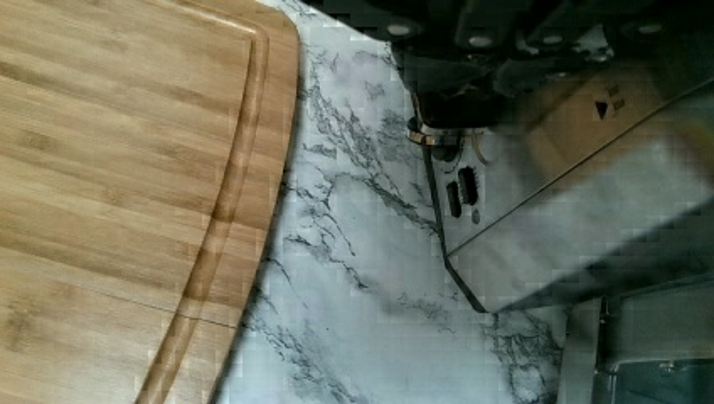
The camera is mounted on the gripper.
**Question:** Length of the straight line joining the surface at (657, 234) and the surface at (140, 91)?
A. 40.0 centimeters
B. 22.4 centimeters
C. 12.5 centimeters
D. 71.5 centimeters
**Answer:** B. 22.4 centimeters

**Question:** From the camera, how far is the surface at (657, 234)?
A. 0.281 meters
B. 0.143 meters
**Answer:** B. 0.143 meters

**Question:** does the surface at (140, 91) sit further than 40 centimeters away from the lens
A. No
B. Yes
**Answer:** A. No

